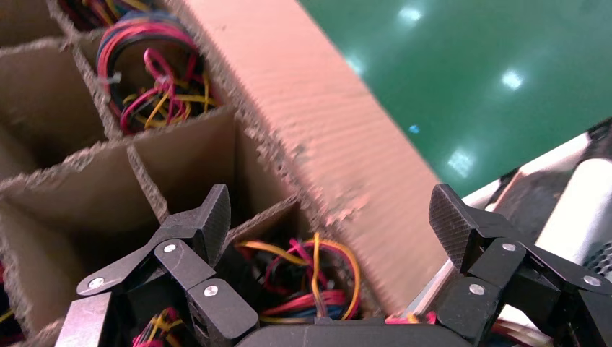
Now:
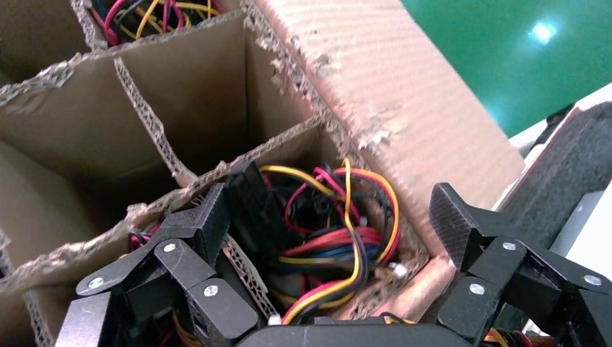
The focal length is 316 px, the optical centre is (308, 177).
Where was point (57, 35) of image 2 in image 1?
[72, 114]
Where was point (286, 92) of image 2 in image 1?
[269, 174]
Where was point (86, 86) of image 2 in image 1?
[101, 168]
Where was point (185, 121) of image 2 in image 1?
[181, 188]
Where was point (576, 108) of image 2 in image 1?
[520, 172]
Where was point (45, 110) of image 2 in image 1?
[64, 188]
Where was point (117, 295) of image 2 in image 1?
on the gripper
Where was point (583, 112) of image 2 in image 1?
[524, 178]
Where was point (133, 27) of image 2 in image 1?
[142, 116]
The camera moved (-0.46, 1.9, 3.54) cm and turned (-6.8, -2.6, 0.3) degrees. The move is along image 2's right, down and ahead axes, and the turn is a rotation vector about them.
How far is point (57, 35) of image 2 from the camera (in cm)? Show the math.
In image 1: (72, 114)
Lens distortion: small
With the camera's turn undone = (72, 114) rotated by (6.8, 2.6, -0.3) degrees = (86, 78)
Parallax in y = 78 - 35 = 43 px
Pixels from centre = 78 - 177 = -99 px
Depth = (focal length × move down - pixels from centre × move ahead) / parallax = (316 × 1.9 - (-99) × 3.54) / 43 = (600.4 - (-350.46)) / 43 = 950.86 / 43 = 22.1 cm
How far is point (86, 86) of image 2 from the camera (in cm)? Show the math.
In image 1: (101, 168)
Lens distortion: small
With the camera's turn undone = (101, 168) rotated by (6.8, 2.6, -0.3) degrees = (119, 132)
Parallax in y = 132 - 86 = 46 px
Pixels from centre = 132 - 177 = -45 px
Depth = (focal length × move down - pixels from centre × move ahead) / parallax = (316 × 1.9 - (-45) × 3.54) / 46 = (600.4 - (-159.3)) / 46 = 759.7 / 46 = 16.5 cm
